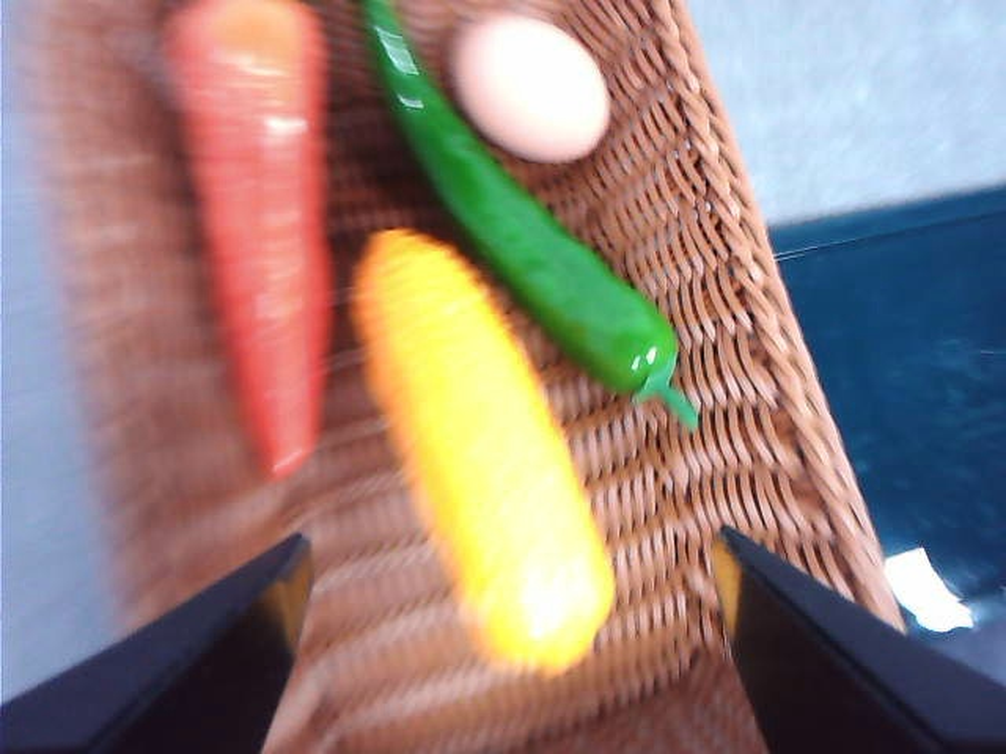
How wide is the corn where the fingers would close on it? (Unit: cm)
4.6 centimetres
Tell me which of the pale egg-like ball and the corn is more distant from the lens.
the pale egg-like ball
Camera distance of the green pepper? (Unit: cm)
22.7 centimetres
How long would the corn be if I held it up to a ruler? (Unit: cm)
14.0 centimetres
